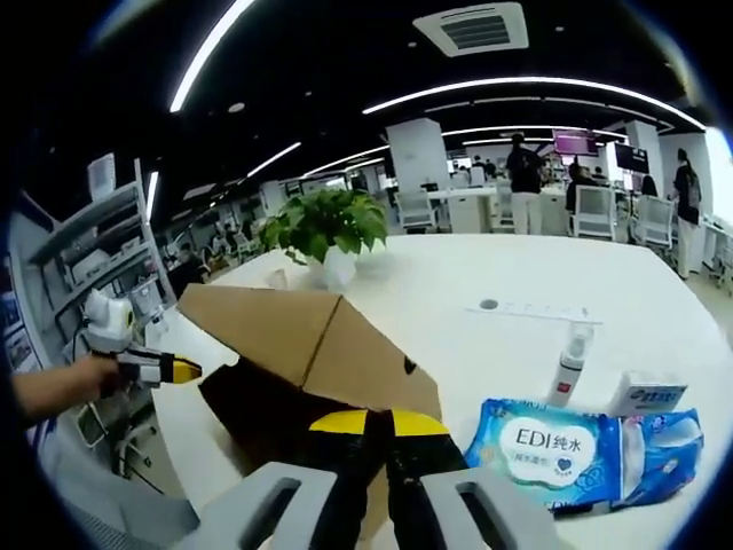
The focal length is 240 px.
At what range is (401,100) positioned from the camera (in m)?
3.05

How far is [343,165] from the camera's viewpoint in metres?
5.33

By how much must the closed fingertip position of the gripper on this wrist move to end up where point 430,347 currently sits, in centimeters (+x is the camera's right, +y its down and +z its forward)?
(7.7, 3.4, 26.5)

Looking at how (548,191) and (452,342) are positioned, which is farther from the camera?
(548,191)

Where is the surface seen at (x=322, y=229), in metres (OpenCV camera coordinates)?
(-0.145, -0.170, 0.612)

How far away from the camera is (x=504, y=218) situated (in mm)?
2593

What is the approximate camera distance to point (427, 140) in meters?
4.57

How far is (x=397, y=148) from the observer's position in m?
4.82

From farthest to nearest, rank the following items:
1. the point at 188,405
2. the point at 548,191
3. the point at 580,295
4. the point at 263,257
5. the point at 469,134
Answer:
1. the point at 469,134
2. the point at 548,191
3. the point at 263,257
4. the point at 580,295
5. the point at 188,405

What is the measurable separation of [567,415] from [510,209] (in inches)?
114.91

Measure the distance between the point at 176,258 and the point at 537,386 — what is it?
6.46 m

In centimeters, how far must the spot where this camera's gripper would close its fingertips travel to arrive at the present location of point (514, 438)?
15.8

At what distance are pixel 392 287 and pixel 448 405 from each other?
1.331ft

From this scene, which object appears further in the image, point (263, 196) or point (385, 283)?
point (263, 196)

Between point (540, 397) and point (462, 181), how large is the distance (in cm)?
542.1

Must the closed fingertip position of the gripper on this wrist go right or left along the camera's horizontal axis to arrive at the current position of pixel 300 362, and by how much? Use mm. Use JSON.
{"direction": "left", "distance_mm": 40}

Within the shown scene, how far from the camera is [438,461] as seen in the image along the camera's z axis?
6.2cm

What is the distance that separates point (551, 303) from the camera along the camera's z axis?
1.343ft

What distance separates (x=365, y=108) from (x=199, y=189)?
4255 mm

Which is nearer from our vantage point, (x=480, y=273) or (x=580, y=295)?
(x=580, y=295)

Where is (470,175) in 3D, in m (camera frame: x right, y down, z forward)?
(2.042, -2.611, 4.614)

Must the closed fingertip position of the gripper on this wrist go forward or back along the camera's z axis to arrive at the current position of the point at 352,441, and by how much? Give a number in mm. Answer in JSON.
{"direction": "back", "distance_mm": 54}

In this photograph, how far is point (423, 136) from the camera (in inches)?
179.17

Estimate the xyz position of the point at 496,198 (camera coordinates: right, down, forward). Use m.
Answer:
(1.473, -1.183, 2.581)

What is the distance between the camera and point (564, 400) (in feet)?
0.63

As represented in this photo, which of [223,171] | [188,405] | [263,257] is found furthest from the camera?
[223,171]

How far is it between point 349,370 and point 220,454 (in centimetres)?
33.3
